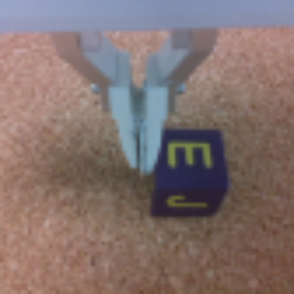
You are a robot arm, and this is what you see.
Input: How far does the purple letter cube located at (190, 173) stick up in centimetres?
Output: 4.4 centimetres
